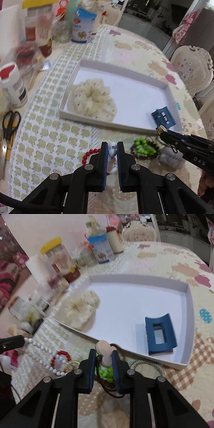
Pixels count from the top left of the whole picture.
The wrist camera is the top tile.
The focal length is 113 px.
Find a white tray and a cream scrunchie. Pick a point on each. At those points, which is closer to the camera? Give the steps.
White tray: pixel (107, 70), depth ≈ 36.1 cm
Cream scrunchie: pixel (92, 99), depth ≈ 26.2 cm
Depths: 26.2 < 36.1
Closer to the camera: cream scrunchie
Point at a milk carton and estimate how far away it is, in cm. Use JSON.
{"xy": [81, 25], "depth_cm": 36.2}
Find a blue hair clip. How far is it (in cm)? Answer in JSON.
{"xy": [163, 117], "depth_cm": 31.4}
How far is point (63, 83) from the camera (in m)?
0.294
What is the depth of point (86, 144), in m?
0.233
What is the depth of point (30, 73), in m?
0.255
